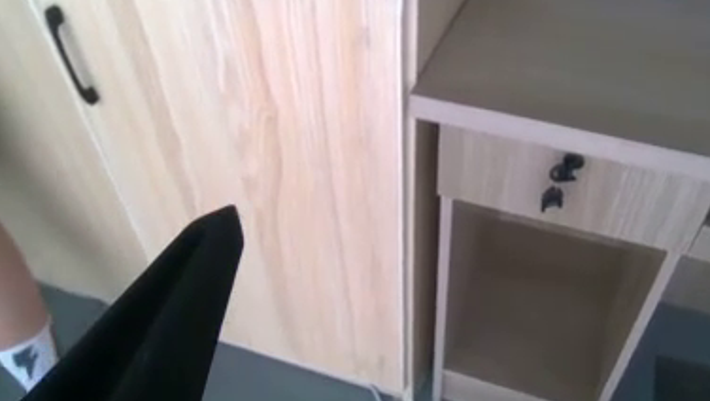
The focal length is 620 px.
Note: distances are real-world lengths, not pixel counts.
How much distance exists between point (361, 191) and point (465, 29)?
21.2cm

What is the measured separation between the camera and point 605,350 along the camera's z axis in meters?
0.92

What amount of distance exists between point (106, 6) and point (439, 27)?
0.34 m

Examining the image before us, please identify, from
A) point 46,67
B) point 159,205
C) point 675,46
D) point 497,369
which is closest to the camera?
point 675,46

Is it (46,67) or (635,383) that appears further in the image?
(635,383)

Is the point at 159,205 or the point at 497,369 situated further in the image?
the point at 497,369

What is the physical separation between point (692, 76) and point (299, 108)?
1.331 feet

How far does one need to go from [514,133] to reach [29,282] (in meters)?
0.71

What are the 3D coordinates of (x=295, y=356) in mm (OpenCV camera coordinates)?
(-99, 260, 1028)

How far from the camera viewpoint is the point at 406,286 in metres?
0.80

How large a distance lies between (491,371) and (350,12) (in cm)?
63.0

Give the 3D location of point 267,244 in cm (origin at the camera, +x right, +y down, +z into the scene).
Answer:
(-11.7, 6.1, 84.6)

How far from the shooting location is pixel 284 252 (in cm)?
84.5

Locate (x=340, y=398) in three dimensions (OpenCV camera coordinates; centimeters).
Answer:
(-2.5, 34.2, 105.8)

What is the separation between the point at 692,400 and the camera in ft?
3.32

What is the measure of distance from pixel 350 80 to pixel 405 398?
600mm

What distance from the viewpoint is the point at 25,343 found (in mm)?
917

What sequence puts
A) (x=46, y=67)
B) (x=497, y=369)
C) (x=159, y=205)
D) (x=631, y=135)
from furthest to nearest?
(x=497, y=369) > (x=159, y=205) > (x=46, y=67) > (x=631, y=135)

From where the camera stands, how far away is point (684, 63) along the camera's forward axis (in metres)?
0.63

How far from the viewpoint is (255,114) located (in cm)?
69.5

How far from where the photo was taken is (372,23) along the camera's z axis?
572 millimetres

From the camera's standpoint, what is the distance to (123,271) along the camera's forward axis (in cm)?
103.8

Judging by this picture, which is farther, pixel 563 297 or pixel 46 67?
pixel 563 297
